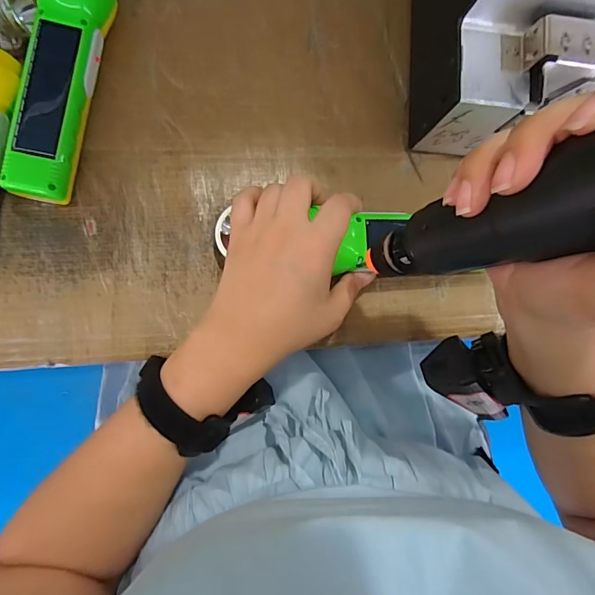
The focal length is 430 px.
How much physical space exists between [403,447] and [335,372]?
10.2cm

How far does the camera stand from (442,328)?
352mm

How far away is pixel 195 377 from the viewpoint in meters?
0.259

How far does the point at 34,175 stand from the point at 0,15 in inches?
4.88

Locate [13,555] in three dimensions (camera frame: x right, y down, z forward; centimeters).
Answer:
(-17.7, 16.0, 26.2)

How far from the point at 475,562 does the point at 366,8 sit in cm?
39.5

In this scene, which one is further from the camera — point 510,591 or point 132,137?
point 132,137

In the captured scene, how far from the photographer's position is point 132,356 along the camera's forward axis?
1.018 feet

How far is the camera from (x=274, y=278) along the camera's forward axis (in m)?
0.263

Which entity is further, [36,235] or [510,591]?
[36,235]

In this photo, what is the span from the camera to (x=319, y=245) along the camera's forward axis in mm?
270

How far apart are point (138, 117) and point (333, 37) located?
173 mm

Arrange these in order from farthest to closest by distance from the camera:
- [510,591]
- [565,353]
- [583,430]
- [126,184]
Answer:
1. [126,184]
2. [583,430]
3. [565,353]
4. [510,591]

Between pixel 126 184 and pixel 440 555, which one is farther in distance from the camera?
pixel 126 184

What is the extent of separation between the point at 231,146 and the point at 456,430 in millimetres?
322

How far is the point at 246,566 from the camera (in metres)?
0.169

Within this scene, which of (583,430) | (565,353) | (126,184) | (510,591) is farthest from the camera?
(126,184)

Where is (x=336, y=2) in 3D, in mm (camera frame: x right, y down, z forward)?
(32, -248, 361)

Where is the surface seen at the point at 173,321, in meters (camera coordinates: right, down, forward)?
(-0.093, 0.018, 0.317)

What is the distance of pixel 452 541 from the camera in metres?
0.190

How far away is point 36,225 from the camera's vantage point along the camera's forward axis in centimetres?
30.6

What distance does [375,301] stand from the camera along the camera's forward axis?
13.64 inches

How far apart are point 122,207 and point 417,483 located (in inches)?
11.08
